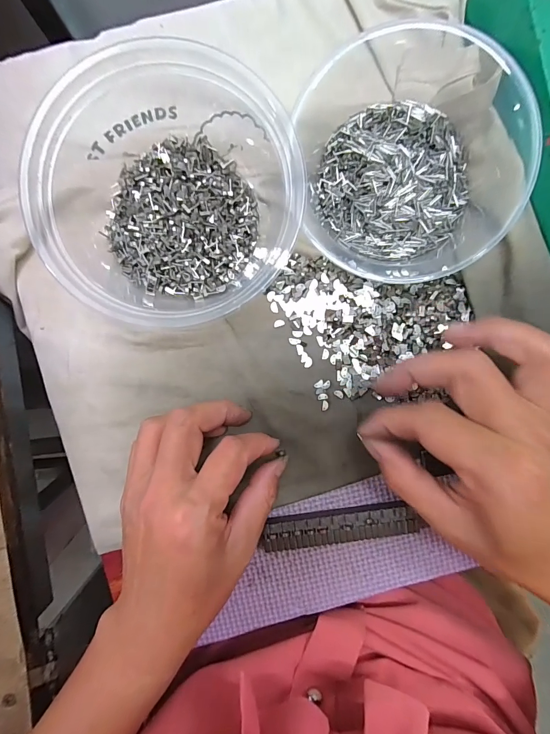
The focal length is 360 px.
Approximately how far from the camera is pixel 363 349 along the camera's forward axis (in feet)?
0.731

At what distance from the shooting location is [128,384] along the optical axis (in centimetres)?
22.7

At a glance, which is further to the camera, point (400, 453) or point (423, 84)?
point (423, 84)

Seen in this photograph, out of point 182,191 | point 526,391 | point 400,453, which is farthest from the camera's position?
point 182,191

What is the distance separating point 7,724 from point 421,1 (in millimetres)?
502

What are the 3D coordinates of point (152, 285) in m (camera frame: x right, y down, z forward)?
(-0.075, -0.050, 0.220)

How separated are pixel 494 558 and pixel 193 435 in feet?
0.495

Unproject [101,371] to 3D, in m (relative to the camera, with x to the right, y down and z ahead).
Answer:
(-0.110, 0.003, 0.227)

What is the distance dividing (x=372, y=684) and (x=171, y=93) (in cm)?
37.0

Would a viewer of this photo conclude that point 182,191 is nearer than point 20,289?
Yes

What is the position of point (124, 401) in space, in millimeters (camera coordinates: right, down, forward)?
(-96, 22, 229)

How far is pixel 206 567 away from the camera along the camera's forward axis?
0.169 meters

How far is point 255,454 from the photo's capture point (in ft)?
0.641

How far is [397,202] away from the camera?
0.211 metres

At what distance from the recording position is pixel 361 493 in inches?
9.21

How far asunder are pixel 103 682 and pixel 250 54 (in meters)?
0.372

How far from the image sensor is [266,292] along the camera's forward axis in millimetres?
225

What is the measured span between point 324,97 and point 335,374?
0.595ft

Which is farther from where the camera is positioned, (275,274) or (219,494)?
(275,274)

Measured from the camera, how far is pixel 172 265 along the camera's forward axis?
0.709ft

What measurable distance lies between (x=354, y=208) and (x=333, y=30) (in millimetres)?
118

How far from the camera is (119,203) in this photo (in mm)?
218

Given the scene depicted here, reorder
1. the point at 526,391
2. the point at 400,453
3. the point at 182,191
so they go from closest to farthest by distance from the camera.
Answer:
the point at 526,391 < the point at 400,453 < the point at 182,191
